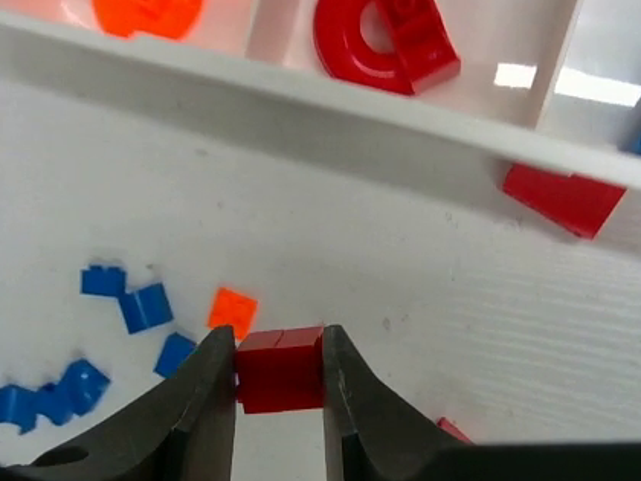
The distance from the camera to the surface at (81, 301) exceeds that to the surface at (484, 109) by 0.04m.
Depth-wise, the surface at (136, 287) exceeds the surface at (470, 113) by 0.03m.
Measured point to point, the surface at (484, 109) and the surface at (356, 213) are 0.06m apart.
